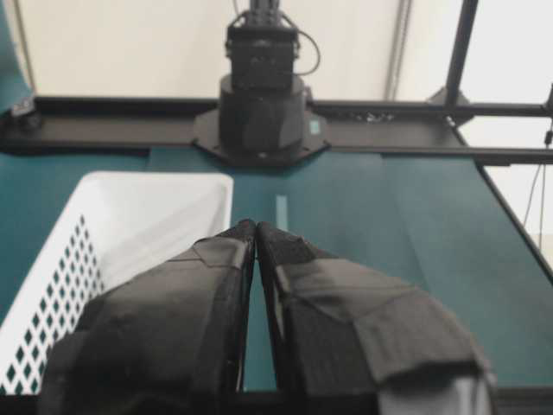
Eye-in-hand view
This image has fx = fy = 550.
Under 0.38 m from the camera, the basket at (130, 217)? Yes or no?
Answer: no
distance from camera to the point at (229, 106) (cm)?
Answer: Looks like 77.9 cm.
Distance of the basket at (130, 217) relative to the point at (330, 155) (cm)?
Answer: Straight line: 37.9 cm.
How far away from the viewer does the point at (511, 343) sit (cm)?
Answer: Approximately 49.5 cm.
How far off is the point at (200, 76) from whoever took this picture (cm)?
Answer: Close to 150.8 cm.
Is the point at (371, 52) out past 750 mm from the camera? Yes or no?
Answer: yes
